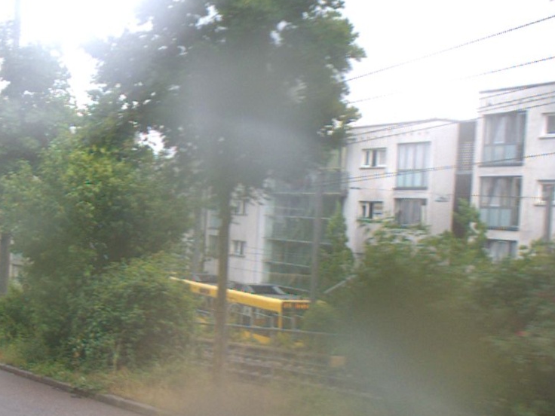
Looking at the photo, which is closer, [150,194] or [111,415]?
[111,415]

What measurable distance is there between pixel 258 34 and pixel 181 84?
1.32 m

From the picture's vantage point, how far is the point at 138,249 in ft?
68.1

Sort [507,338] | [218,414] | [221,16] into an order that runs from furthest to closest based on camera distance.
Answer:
[221,16], [218,414], [507,338]

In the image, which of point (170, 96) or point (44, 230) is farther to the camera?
point (44, 230)

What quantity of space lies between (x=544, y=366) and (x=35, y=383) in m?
11.9

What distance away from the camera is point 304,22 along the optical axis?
1461 centimetres

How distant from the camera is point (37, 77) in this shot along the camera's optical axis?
2445 centimetres

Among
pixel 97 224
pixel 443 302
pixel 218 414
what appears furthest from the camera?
pixel 97 224

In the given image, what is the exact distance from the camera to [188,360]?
17.5 metres

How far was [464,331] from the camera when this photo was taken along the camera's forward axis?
1102cm

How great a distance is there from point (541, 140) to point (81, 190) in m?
36.7

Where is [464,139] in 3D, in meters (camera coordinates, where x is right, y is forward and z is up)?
(9.18, 62.32, 3.22)

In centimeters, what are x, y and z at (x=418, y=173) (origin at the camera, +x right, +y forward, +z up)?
(707, 6353, 163)

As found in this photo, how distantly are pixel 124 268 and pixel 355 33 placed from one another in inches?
335

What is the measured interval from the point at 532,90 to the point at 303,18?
4139cm

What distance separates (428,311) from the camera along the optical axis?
1059 centimetres

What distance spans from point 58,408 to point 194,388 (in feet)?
6.34

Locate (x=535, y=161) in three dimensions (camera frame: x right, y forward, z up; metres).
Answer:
(10.99, 54.44, 1.86)

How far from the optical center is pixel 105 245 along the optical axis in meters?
20.9

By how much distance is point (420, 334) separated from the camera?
34.4ft

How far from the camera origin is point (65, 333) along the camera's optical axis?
21224 mm

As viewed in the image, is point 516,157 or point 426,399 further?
point 516,157
